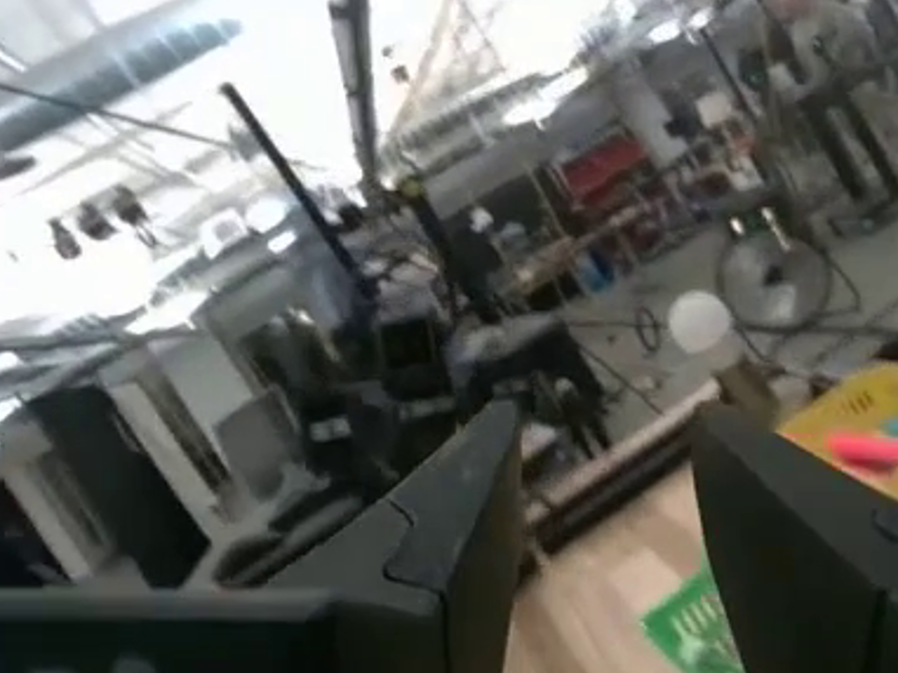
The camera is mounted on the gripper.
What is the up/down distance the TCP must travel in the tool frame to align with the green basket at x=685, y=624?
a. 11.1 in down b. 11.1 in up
a.
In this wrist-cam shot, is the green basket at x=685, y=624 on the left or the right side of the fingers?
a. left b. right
b.
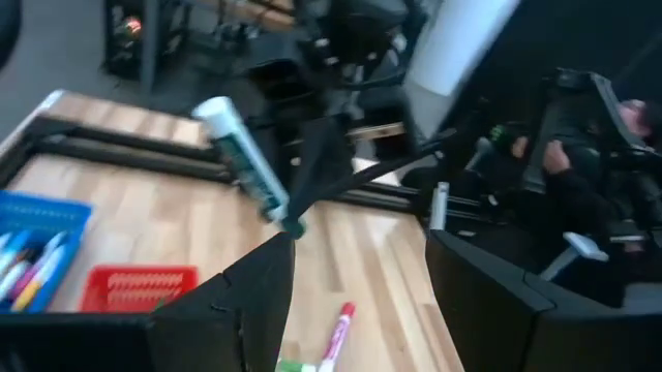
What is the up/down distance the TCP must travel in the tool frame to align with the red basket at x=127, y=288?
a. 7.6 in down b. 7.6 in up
a.
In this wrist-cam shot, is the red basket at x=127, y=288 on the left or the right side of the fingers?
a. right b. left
b.
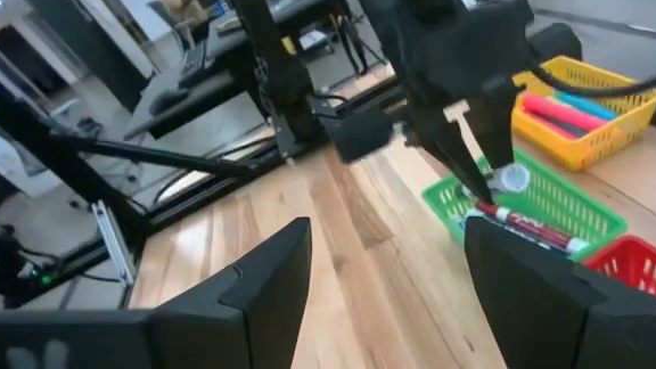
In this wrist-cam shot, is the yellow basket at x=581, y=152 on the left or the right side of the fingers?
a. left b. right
b.
